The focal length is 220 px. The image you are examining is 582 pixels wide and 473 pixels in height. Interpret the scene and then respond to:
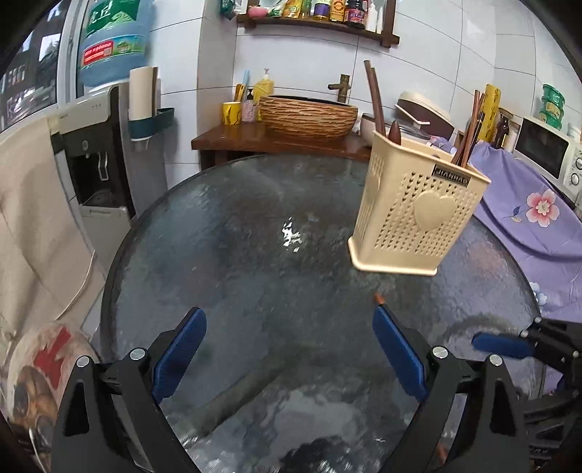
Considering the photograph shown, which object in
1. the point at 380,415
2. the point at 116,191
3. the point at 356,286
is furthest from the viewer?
the point at 116,191

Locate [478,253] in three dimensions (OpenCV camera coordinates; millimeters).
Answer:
(374, 18, 330)

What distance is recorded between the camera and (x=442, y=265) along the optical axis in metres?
0.291

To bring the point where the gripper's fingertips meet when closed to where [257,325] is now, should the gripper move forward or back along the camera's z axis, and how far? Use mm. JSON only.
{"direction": "forward", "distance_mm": 69}

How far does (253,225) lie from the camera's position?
31.9 cm

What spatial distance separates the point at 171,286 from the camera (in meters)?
0.219

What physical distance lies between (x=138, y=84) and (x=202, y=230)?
54.0 cm

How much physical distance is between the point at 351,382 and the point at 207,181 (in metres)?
0.421

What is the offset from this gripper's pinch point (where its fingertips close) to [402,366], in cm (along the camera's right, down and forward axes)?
(4.5, 1.5, -5.8)

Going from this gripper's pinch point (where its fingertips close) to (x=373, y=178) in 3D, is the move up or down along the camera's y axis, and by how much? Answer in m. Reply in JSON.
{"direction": "up", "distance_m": 0.106}

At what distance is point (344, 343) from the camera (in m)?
0.192

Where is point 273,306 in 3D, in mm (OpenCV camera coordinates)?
(-17, 62, 219)

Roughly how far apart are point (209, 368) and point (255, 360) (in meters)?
0.042

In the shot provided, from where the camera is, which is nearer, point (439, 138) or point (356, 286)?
point (356, 286)

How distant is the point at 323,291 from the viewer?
239 mm

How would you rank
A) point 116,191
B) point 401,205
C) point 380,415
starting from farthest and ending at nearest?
point 116,191
point 401,205
point 380,415

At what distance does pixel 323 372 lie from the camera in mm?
169

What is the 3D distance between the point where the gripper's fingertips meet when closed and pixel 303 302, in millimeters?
100

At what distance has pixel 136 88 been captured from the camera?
0.402 m

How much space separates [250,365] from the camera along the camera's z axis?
168 millimetres

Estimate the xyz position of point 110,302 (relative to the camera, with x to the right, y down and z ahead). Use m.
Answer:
(-0.204, 0.066, 0.185)

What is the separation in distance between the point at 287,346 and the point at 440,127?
107.0cm

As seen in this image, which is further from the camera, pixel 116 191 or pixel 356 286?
pixel 116 191

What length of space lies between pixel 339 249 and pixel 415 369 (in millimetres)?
237

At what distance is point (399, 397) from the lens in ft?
0.484

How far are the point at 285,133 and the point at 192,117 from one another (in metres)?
0.354

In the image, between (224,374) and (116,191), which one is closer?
(224,374)
